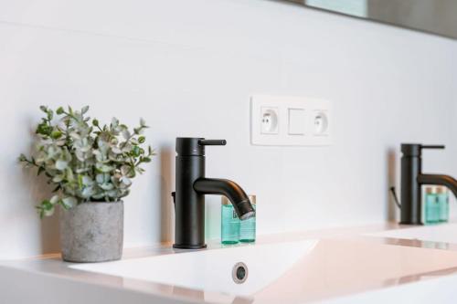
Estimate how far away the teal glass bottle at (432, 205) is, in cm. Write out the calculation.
Edges: (431, 186), (431, 223)
Real size ~ 8.1 cm
Size in pixels = 223 - 186 = 37 px
Focal length ~ 750 px
Distance = focal length * real size / size in pixels = 750 * 8.1 / 37 = 164.2 cm
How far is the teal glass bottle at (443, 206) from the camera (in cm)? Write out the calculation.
Edges: (442, 186), (444, 222)
Real size ~ 7.9 cm
Size in pixels = sqrt((444 - 442)**2 + (222 - 186)**2) = 36 px
Distance = focal length * real size / size in pixels = 750 * 7.9 / 36 = 164.6 cm
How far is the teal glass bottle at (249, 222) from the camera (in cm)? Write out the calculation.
Edges: (249, 195), (247, 242)
Real size ~ 8.0 cm
Size in pixels = sqrt((249 - 247)**2 + (242 - 195)**2) = 47 px
Distance = focal length * real size / size in pixels = 750 * 8.0 / 47 = 127.7 cm
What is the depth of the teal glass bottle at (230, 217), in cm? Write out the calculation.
Edges: (226, 197), (225, 244)
Real size ~ 7.8 cm
Size in pixels = sqrt((226 - 225)**2 + (244 - 197)**2) = 47 px
Distance = focal length * real size / size in pixels = 750 * 7.8 / 47 = 124.5 cm
